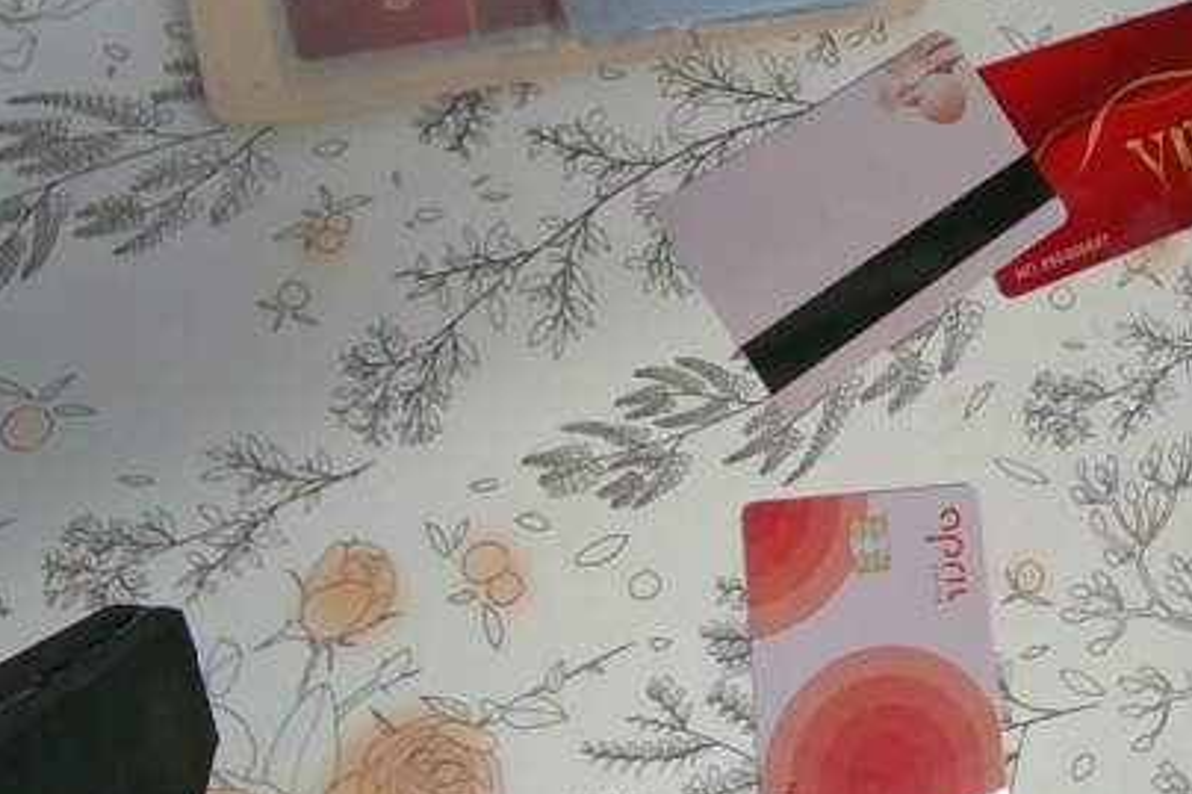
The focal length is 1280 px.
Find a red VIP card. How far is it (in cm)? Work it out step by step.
Pixel: (1125, 98)
Endpoints: (1061, 43), (1141, 243)
Apparent span = sqrt((1141 - 1061)**2 + (243 - 43)**2) = 215 px
True span ~ 5.3 cm
Distance from the camera = focal length * true span / apparent span = 1280 * 5.3 / 215 = 31.6 cm
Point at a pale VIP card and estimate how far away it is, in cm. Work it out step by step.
Pixel: (880, 748)
Endpoints: (755, 717), (996, 695)
Apparent span = sqrt((996 - 755)**2 + (717 - 695)**2) = 242 px
True span ~ 5.3 cm
Distance from the camera = focal length * true span / apparent span = 1280 * 5.3 / 242 = 28.0 cm
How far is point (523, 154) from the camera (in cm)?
27.0
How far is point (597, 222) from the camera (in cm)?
27.2
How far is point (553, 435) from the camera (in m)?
0.260
